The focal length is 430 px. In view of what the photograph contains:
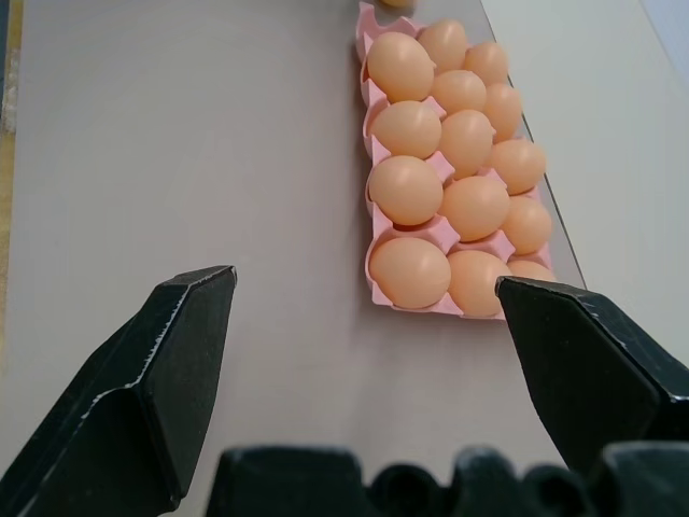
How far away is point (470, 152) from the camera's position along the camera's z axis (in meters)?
0.272

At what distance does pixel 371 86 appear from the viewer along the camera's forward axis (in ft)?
0.884

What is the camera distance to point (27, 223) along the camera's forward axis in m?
0.186

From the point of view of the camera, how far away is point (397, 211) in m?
0.235

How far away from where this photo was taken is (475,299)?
0.234 meters

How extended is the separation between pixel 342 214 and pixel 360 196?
0.070 ft

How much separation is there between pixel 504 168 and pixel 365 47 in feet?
0.413

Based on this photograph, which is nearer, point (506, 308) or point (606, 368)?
point (606, 368)

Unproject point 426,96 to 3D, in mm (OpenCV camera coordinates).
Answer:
(59, -109, 288)

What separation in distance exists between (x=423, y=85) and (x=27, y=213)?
23.3cm

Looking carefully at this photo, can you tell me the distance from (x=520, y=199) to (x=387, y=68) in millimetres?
122

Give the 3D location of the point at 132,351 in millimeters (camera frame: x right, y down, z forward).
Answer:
(-29, 14, 60)

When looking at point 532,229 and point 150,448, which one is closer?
point 150,448

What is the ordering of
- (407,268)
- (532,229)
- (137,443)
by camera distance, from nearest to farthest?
1. (137,443)
2. (407,268)
3. (532,229)

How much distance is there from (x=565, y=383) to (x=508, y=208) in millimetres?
203

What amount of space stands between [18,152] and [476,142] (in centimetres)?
25.0

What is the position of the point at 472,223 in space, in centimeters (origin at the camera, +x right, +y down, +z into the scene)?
(7.9, -2.0, 25.4)

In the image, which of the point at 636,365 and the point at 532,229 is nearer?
the point at 636,365

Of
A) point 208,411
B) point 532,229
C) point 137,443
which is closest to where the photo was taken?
point 137,443

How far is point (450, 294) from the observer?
0.784ft

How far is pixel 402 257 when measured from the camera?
0.225 meters

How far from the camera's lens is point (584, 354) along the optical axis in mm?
70

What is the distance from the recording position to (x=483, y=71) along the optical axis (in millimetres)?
328
